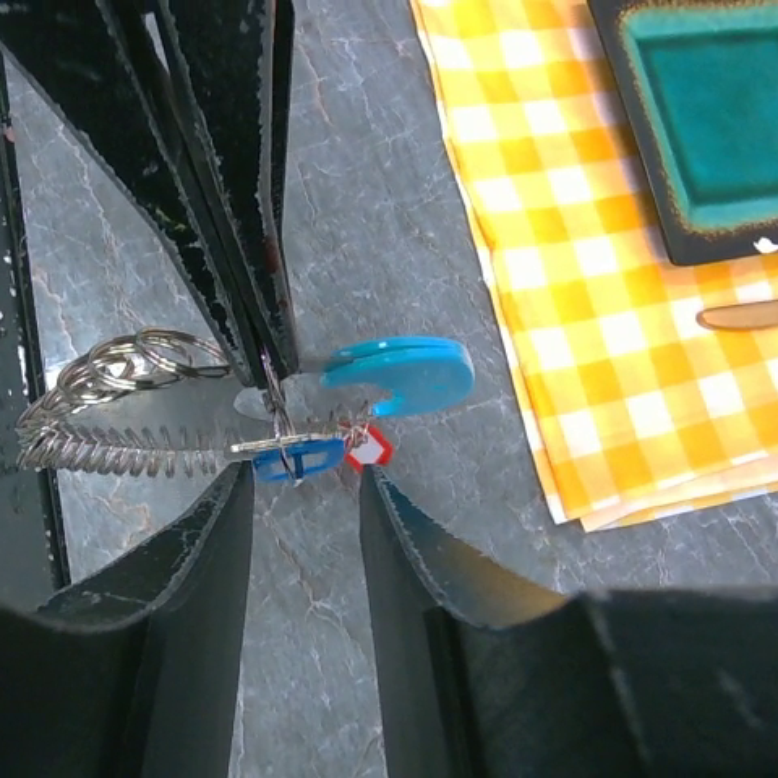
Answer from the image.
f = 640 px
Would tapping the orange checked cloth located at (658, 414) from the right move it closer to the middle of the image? yes
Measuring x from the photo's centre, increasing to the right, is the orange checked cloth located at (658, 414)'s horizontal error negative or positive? positive
